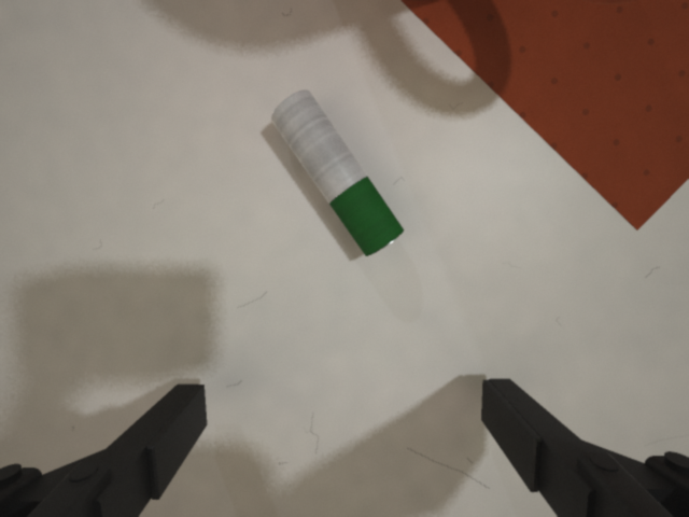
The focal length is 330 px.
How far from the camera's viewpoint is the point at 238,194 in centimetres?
10.8

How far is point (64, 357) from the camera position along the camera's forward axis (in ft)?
0.373

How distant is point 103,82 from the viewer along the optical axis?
0.105 m

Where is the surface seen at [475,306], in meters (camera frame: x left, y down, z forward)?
(-0.044, 0.016, 0.111)

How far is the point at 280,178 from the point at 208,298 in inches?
1.86

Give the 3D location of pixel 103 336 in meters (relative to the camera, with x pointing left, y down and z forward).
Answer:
(0.082, 0.027, 0.113)

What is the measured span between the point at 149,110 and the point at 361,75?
0.225 feet

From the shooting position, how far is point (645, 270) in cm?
11.0

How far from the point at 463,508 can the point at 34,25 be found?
0.215 metres

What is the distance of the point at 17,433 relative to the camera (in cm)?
11.6

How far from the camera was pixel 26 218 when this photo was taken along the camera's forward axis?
109 mm

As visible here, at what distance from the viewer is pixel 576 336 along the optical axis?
0.368 ft

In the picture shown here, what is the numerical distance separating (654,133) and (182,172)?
152 millimetres

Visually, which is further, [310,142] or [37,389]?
[37,389]

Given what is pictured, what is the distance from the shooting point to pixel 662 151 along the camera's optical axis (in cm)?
10.6
